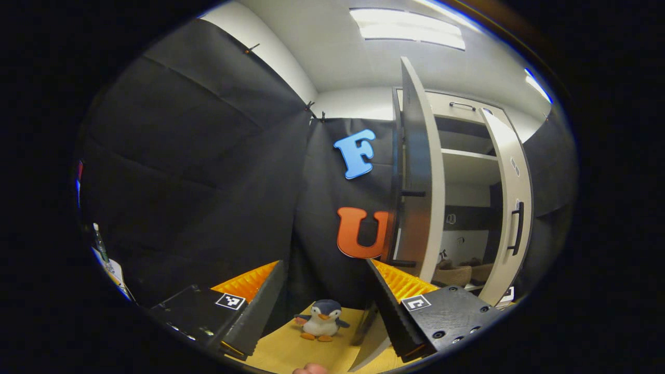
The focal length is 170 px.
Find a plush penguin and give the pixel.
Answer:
(322, 319)

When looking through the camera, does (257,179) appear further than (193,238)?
Yes

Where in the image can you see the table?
[291, 348]

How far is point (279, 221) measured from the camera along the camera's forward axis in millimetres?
823

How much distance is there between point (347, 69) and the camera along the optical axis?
5.329 feet

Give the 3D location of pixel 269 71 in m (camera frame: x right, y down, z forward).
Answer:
(-0.317, -0.686, 0.607)

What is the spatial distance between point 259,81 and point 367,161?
821 millimetres

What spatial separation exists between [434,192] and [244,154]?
0.677 metres

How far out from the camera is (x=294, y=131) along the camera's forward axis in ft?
3.119

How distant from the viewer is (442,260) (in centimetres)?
52.3

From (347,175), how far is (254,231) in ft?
2.159

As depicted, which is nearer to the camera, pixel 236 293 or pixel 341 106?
pixel 236 293

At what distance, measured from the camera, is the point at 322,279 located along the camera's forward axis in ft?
2.593

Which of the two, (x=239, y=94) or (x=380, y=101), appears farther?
(x=380, y=101)

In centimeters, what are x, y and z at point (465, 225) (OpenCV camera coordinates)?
(57.6, 17.5, 52.0)

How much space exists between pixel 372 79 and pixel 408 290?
8.185 feet

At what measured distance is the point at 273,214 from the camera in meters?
0.791

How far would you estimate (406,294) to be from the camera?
0.078 meters

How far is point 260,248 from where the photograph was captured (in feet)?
2.295
